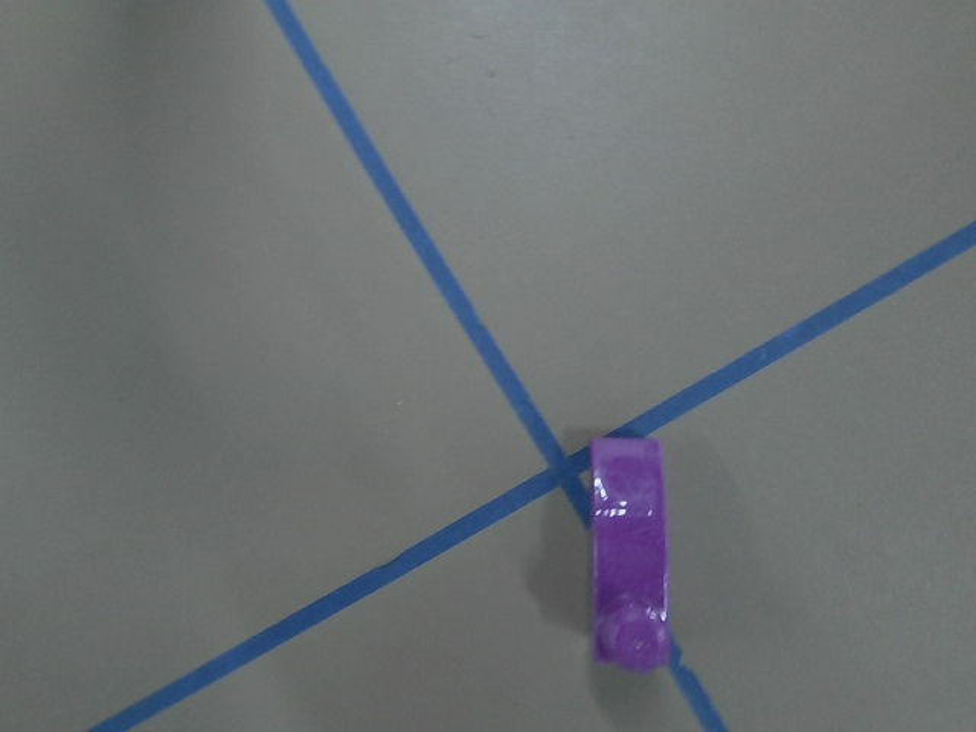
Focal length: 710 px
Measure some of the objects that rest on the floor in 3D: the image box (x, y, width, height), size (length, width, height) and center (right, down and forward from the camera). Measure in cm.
1. purple plastic block: [592, 438, 79, 233], [8.9, 3.0, 5.3], [6.0, 7.7, 30.7] cm

